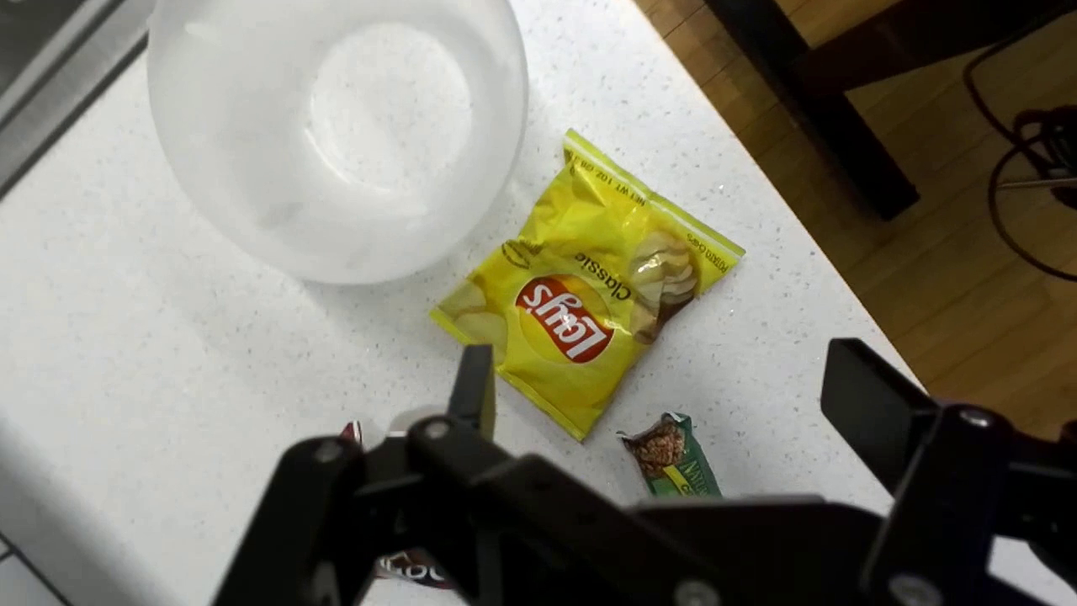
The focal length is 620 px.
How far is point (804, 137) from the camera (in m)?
1.138
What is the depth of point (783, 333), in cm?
40.8
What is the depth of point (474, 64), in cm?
37.4
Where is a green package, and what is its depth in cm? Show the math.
Location: (673, 459)
Opposite edges: (642, 476), (701, 450)
Size in pixels = sqrt((701 - 642)**2 + (476 - 450)**2) = 64 px
Actual size ~ 4.3 cm
Distance = focal length * actual size / size in pixels = 620 * 4.3 / 64 = 41.7 cm
